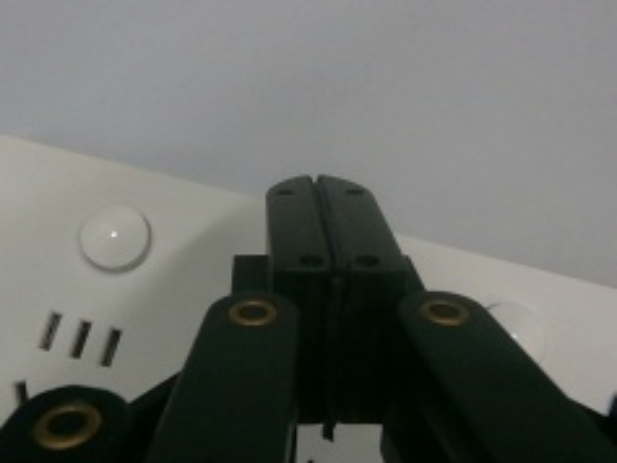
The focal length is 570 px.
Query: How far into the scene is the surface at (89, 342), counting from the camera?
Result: 11.1 centimetres.
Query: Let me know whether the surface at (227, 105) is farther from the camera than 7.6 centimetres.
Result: Yes.
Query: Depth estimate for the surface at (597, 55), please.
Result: 18.5 centimetres.
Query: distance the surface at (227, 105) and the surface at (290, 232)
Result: 8.7 centimetres.
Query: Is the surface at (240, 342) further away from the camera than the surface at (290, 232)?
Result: No.
